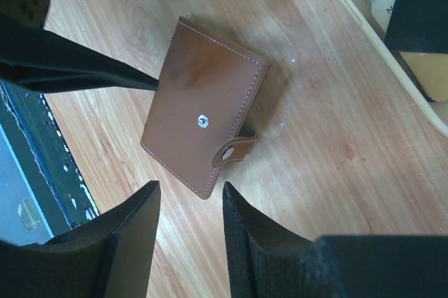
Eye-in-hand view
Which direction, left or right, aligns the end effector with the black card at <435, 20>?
Confirmed: right.
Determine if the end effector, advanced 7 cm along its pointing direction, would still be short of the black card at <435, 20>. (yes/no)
No.
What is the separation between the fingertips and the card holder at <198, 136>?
The card holder at <198, 136> is 5.4 cm away.
